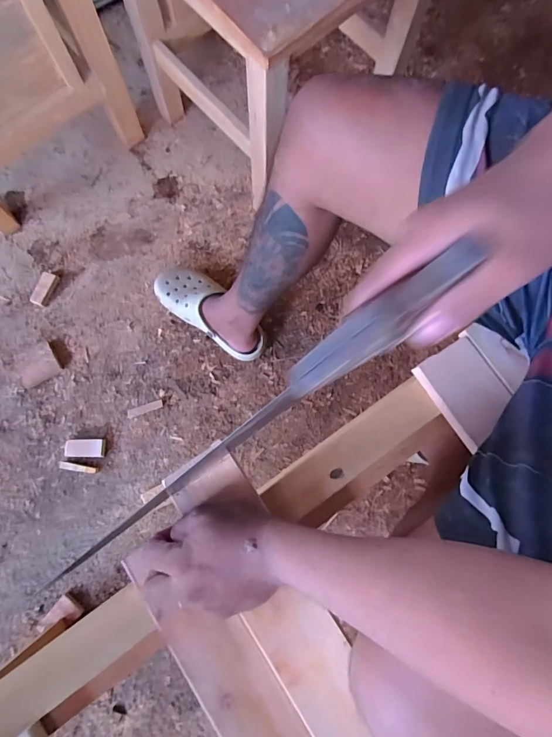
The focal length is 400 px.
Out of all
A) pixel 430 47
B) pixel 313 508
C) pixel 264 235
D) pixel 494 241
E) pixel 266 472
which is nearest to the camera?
pixel 494 241

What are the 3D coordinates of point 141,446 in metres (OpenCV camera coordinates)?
(-0.284, 0.164, 0.845)

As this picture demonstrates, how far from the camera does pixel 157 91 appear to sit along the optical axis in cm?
94.7

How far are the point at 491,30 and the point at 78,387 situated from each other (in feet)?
4.723

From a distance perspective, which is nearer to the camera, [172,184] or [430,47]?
[172,184]

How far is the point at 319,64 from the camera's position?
1062 millimetres

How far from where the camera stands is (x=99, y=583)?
806mm

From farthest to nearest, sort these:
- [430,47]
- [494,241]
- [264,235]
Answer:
[430,47] > [264,235] > [494,241]

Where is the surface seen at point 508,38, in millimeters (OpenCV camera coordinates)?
(642, -908, 1101)

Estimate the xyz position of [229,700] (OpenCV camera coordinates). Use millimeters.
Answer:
(-44, 316, 381)

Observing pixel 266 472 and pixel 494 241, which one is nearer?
pixel 494 241

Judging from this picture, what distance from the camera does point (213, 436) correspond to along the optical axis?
85.8cm

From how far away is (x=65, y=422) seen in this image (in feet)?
2.811

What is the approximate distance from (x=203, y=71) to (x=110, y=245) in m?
0.530

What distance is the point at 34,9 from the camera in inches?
25.48

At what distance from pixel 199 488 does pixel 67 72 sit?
0.827 metres

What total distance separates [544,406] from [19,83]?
968 millimetres

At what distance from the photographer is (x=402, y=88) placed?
1.358ft

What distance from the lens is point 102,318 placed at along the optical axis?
92.2cm

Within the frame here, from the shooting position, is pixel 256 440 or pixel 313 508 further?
pixel 256 440

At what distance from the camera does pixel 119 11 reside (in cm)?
105.2

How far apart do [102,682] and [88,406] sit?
0.562m

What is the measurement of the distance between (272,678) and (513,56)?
58.81 inches
